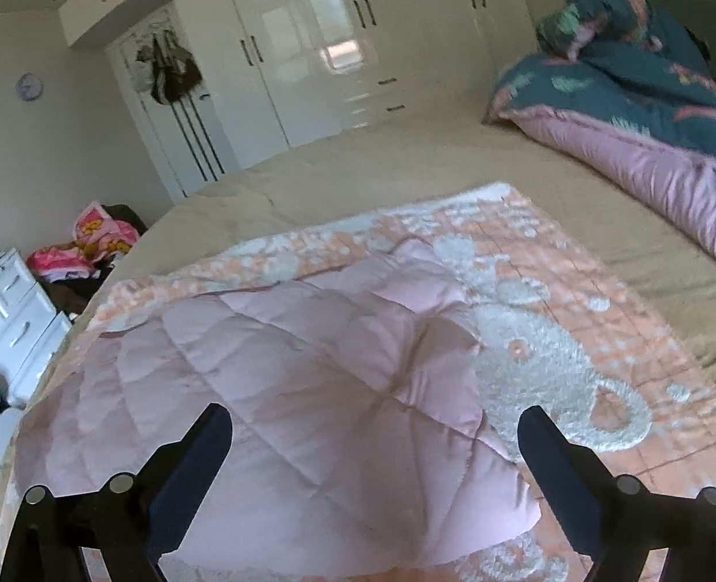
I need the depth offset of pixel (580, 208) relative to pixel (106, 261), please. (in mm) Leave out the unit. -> -1139
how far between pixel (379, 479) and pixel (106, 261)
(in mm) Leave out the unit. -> 2044
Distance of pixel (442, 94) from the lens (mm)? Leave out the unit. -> 2173
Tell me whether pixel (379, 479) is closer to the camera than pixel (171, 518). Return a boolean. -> false
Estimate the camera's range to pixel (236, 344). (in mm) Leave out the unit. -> 290
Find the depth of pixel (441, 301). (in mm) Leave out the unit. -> 278
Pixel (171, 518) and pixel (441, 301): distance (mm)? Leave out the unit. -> 247
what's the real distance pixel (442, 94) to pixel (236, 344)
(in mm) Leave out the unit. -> 2464
